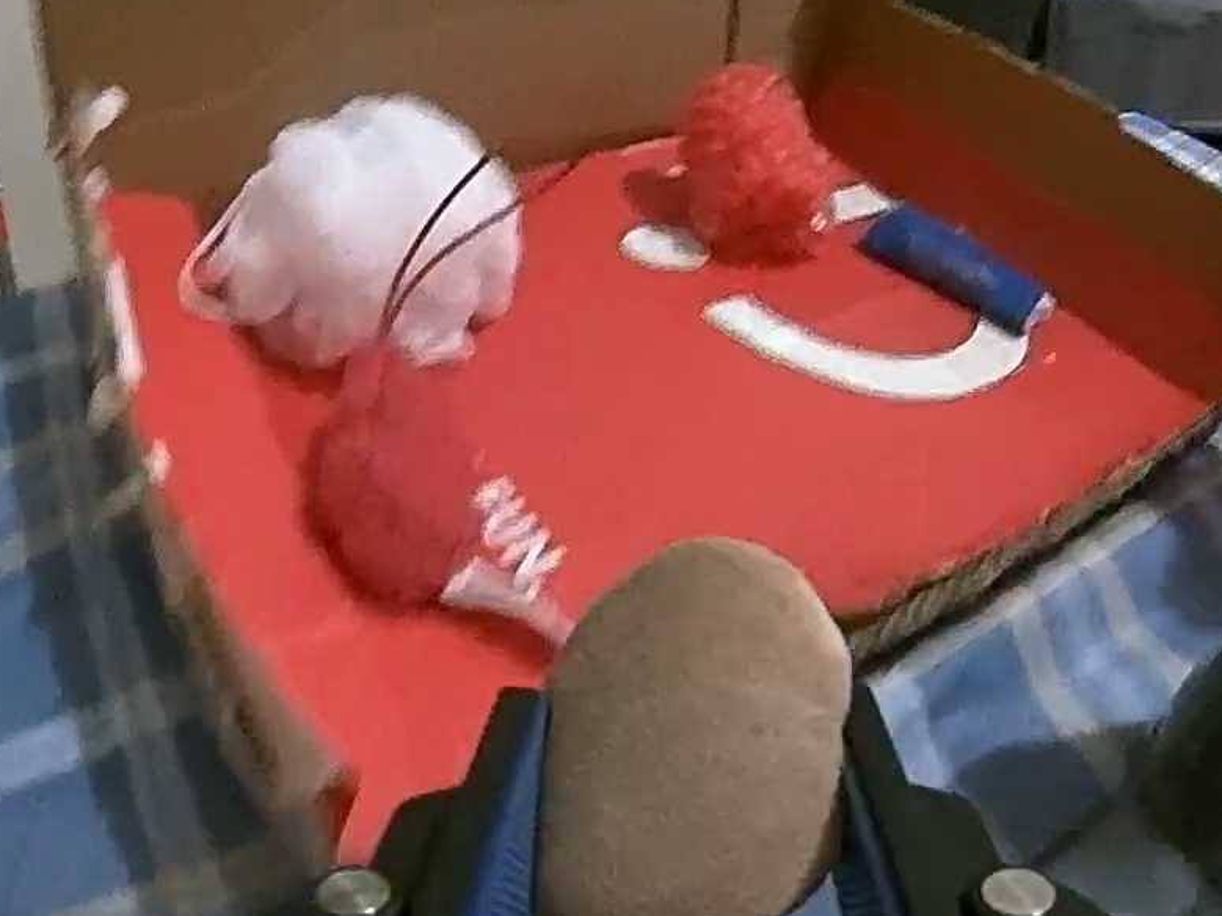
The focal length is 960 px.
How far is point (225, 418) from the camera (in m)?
0.225
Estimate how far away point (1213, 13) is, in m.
0.912
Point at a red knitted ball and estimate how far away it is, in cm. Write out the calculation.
Pixel: (752, 160)
Endpoints: (676, 163), (840, 163)
Apparent size = 840 − 676 = 164 px
True size ≈ 6.2 cm
Depth = focal length × true size / apparent size = 960 × 6.2 / 164 = 36.3 cm
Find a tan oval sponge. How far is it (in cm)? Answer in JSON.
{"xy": [689, 764], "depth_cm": 10.1}
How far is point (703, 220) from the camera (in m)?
0.354
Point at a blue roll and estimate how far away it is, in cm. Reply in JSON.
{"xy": [956, 278], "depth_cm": 35.0}
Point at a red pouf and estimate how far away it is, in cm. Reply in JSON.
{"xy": [407, 505], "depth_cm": 20.6}
